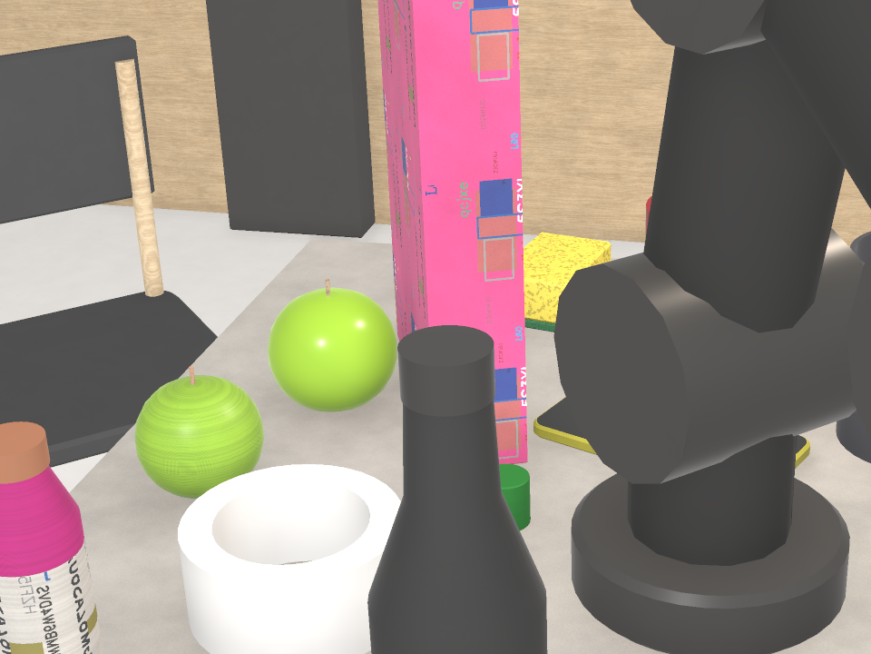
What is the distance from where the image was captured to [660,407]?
64.8cm

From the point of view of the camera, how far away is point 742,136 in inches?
23.44

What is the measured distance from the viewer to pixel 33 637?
25.61 inches

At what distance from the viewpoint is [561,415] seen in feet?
2.939

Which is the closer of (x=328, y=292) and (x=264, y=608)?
(x=264, y=608)

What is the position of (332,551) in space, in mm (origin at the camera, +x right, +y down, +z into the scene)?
(-53, 115, 775)

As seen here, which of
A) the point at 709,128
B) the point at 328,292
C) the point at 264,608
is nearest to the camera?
the point at 709,128

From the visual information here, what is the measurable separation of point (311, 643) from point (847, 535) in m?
0.259

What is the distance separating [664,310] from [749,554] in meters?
0.140

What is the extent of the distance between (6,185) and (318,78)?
1552mm

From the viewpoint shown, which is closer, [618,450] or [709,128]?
[709,128]

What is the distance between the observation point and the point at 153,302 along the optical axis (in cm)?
226.8

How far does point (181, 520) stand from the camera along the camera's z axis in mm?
731

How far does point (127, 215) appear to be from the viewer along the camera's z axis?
397.1 cm

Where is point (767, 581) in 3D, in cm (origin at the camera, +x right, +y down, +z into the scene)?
(15.0, 11.5, 68.6)

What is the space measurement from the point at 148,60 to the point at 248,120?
13.72 inches

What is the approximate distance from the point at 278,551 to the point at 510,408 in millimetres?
157

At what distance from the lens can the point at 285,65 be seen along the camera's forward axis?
3.612 m

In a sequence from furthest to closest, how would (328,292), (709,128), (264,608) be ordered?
(328,292)
(264,608)
(709,128)

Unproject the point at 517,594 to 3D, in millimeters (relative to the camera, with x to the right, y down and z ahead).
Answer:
(26, 86, 488)

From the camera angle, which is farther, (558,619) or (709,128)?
(558,619)

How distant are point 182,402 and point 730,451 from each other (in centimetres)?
30.3

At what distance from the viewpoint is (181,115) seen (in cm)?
387.6
